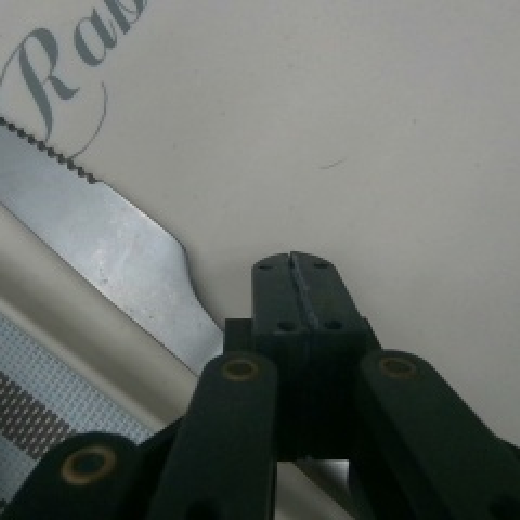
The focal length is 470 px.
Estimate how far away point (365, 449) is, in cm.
7.2
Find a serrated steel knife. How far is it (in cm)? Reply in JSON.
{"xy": [61, 206], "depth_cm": 11.7}
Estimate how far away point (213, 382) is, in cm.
6.7
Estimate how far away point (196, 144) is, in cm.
12.0
